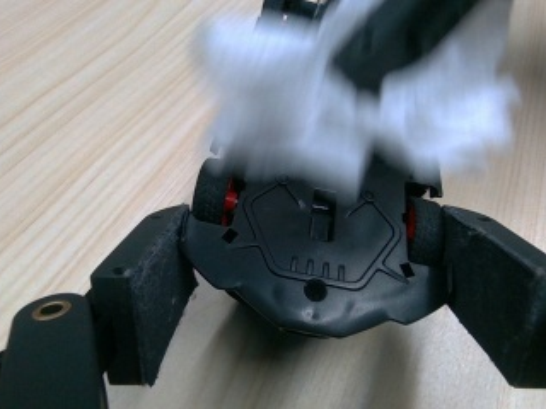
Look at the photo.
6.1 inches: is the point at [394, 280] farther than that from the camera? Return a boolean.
False

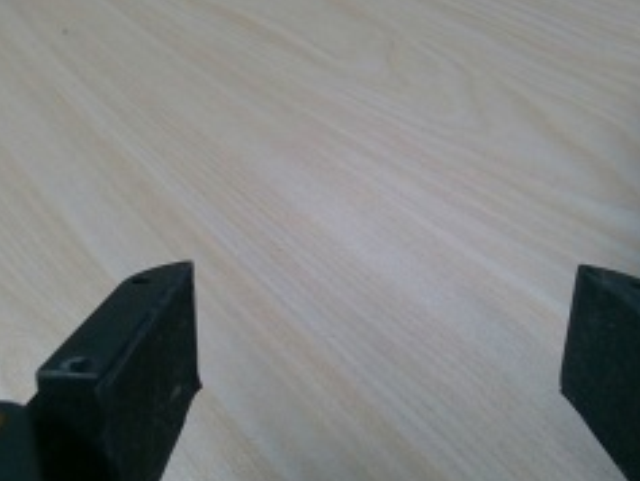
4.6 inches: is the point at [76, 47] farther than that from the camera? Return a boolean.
True

